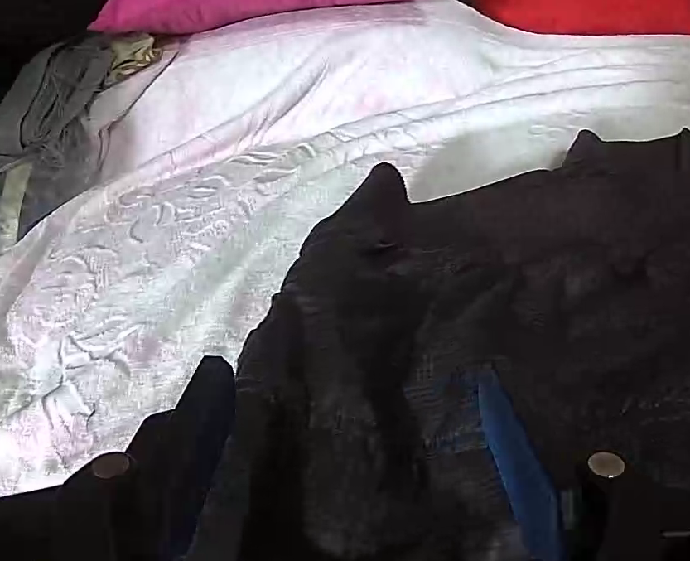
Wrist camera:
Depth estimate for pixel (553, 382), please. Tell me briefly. 7.1 inches from the camera.
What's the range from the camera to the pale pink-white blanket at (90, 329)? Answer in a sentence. I'd say 13.4 inches.
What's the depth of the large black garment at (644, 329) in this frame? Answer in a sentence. The camera is 7.3 inches from the large black garment at (644, 329).
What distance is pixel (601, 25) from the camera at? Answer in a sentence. Pixel (601, 25) sits about 25.0 inches away.
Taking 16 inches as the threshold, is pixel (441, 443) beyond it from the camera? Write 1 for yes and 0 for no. 0
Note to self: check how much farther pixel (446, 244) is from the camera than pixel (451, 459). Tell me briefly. 4.0 inches behind.
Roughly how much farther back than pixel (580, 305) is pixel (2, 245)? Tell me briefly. Estimated 9.7 inches.
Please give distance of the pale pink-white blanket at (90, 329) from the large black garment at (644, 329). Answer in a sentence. I get 13.7 inches.
